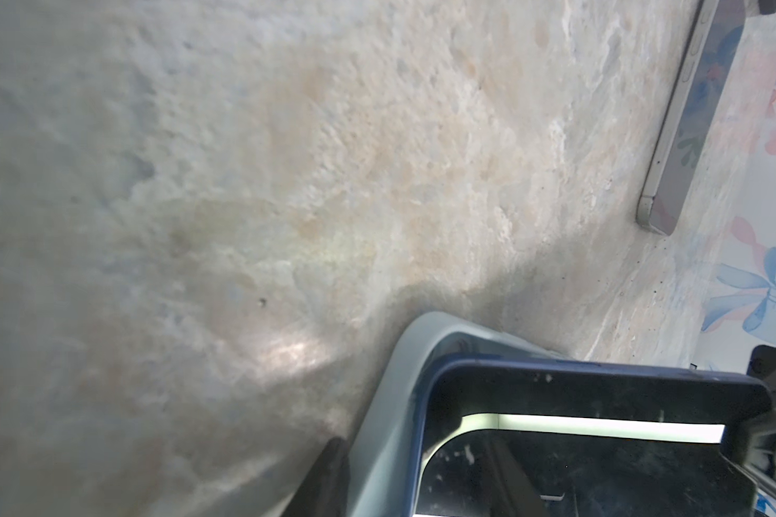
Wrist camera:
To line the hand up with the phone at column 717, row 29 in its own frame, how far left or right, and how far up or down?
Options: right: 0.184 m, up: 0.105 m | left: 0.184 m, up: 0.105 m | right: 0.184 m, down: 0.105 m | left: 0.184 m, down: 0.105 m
right: 0.184 m, up: 0.105 m
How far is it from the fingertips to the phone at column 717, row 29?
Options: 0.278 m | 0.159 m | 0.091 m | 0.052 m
0.278 m
